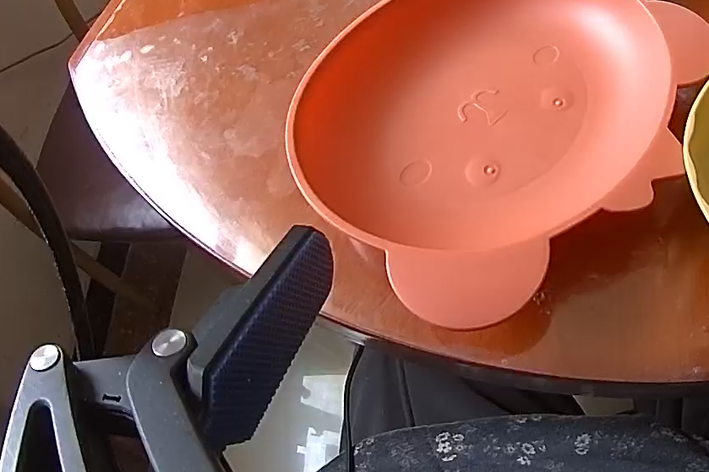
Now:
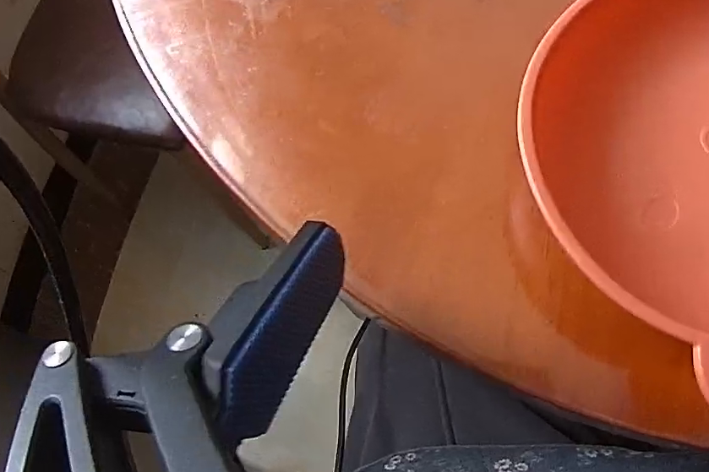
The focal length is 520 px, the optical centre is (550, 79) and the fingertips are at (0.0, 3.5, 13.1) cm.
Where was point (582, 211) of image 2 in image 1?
[340, 187]
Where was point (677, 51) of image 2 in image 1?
[443, 49]
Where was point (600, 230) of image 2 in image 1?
[357, 197]
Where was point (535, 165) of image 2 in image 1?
[295, 162]
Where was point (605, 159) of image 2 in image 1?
[371, 143]
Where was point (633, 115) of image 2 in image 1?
[399, 107]
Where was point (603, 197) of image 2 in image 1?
[366, 173]
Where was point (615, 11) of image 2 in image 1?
[380, 31]
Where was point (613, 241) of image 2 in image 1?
[370, 203]
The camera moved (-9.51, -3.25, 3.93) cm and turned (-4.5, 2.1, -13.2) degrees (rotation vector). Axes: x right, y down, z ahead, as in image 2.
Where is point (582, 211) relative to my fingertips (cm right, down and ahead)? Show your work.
Same point in image 1: (340, 187)
Lens distortion: too large to triangulate
Estimated depth ≈ 13.5 cm
Right of the camera = (x − centre x) × depth / focal length = (582 − 550) × 13.5 / 520 = 0.8 cm
Down from the camera = (y − centre y) × depth / focal length = (211 − 79) × 13.5 / 520 = 3.4 cm
Offset = (right, down, depth) − fingertips = (0.8, 3.4, 13.5) − (0.0, 3.5, 13.1) = (0.8, -0.1, 0.4) cm
Between the fingers? yes
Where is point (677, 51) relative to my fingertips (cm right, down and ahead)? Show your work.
Same point in image 1: (443, 49)
Lens distortion: small
Corrected for the turn = (443, 49) rotated by (4.5, -2.1, 13.2) degrees = (437, -19)
Parallax in x = 437 − 677 = -240 px
Pixels from centre = 437 − 550 = -113 px
Depth = (focal length × move right − pixels from centre × move ahead) / parallax = (520 × (-9.51) − (-113) × 3.93) / (-240) = (-4945.2 − (-444.09)) / (-240) = -4501.11 / (-240) = 18.8 cm
Right of the camera = (x − centre x) × depth / focal length = (677 − 550) × 18.8 / 520 = 4.6 cm
Down from the camera = (y − centre y) × depth / focal length = (51 − 79) × 18.8 / 520 = -1.0 cm
Offset = (right, down, depth) − fingertips = (4.6, -1.0, 18.8) − (0.0, 3.5, 13.1) = (4.6, -4.5, 5.7) cm
Between the fingers? no
